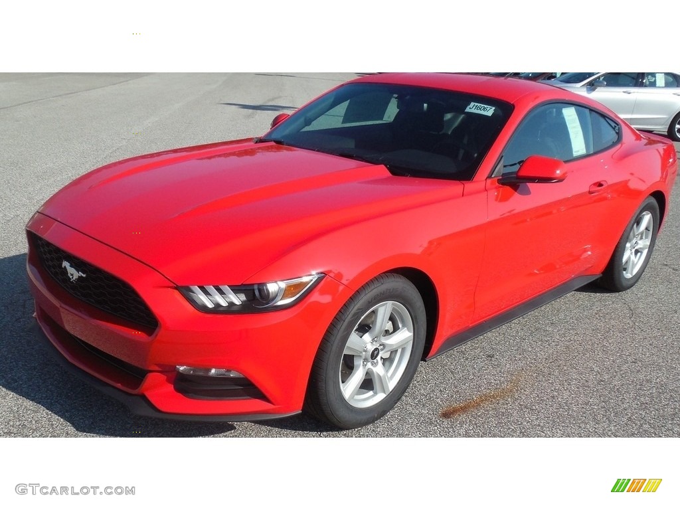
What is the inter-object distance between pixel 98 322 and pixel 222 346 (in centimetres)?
59

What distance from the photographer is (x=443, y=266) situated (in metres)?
3.40

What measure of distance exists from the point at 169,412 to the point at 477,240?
1788mm

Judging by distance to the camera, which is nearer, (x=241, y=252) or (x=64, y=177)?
(x=241, y=252)

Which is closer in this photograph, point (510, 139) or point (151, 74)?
point (510, 139)

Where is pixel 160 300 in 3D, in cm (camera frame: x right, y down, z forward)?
(-72, 18, 270)

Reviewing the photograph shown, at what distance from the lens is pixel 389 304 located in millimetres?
3215

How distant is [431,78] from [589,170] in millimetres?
1224

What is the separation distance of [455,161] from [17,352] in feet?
8.89

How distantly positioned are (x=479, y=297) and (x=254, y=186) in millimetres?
1389

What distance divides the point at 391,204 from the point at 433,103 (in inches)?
47.5

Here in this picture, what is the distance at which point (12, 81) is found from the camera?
21375 mm

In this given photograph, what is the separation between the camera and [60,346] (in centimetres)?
316

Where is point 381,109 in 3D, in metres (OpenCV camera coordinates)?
(0.27, -0.95, 4.42)

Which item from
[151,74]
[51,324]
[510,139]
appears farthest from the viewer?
[151,74]

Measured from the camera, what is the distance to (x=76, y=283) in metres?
3.04

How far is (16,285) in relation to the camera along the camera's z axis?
465 centimetres

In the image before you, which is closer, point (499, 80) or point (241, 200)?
point (241, 200)

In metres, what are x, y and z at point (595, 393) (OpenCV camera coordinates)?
(1.47, 0.80, 3.86)

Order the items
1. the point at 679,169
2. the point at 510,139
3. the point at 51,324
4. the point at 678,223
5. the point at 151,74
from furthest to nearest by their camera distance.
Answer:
the point at 151,74, the point at 679,169, the point at 678,223, the point at 510,139, the point at 51,324

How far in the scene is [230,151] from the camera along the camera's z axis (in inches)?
168

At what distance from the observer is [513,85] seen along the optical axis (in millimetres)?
4418

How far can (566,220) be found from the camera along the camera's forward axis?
4227 mm
